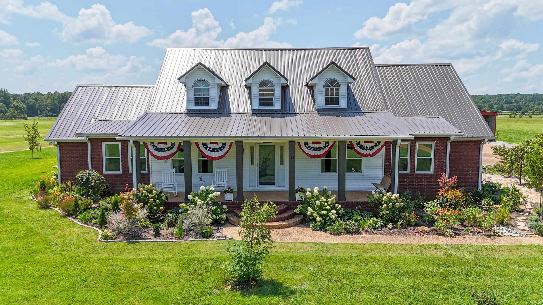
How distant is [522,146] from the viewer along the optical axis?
18281 mm

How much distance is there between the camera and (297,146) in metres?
15.1

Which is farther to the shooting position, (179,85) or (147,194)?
(179,85)

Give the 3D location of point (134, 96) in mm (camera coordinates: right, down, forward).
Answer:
(-7821, -3163, 18500)

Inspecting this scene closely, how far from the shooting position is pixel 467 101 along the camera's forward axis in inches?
683

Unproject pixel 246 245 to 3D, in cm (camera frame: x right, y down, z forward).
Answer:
(-59, 222, 770)

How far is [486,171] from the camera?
2338 cm

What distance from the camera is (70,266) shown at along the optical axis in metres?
8.23

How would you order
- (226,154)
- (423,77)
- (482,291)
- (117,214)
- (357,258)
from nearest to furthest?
(482,291)
(357,258)
(117,214)
(226,154)
(423,77)

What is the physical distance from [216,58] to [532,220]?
16.4m

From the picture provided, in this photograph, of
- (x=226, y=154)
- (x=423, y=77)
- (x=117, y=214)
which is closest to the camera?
(x=117, y=214)

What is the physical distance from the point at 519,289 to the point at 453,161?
9371 mm

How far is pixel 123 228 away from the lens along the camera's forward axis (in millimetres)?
10586

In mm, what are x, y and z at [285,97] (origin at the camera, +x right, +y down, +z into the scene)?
(670, -2717, 16047)

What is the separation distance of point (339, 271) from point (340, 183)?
17.3ft

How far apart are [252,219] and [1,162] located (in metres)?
29.7

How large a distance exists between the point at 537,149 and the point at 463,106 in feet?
17.8

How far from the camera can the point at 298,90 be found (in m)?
16.5

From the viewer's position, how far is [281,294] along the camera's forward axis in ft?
23.0

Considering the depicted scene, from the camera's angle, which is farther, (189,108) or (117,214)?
(189,108)

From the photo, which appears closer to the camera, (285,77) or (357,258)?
(357,258)

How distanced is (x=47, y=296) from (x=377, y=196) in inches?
416

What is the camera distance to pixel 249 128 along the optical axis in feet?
43.7
